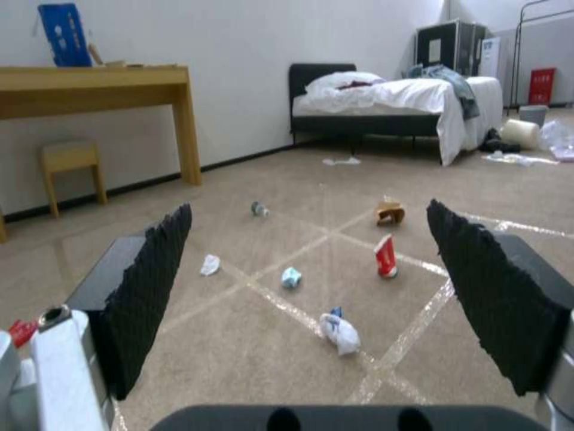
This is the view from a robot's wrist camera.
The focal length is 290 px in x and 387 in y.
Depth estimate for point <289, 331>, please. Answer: Depth: 92.2 cm.
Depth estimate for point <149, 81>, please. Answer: Depth: 232.9 cm.
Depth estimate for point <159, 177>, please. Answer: Depth: 285.5 cm.
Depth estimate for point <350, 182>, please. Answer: Depth: 233.0 cm.
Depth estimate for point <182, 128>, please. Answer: Depth: 268.3 cm.
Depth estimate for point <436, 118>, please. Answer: Depth: 254.5 cm.
